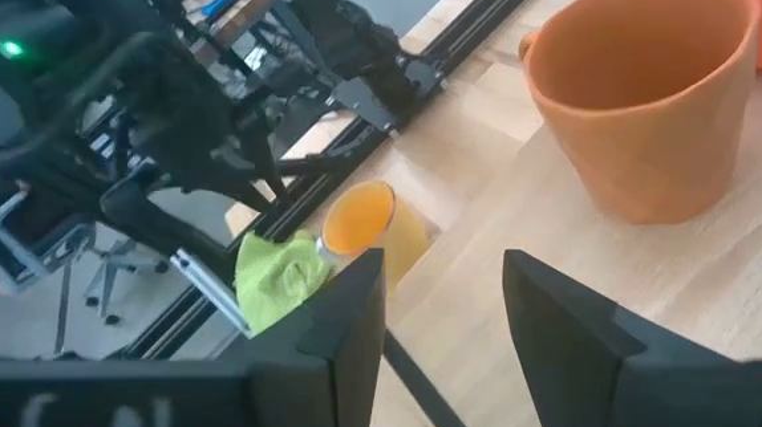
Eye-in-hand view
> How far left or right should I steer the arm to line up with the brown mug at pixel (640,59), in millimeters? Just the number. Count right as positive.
105
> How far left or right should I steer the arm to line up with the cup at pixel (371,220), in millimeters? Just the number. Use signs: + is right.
-54
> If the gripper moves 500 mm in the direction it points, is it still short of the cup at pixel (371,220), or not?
no
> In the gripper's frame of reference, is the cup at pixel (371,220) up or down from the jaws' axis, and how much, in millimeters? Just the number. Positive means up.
-121
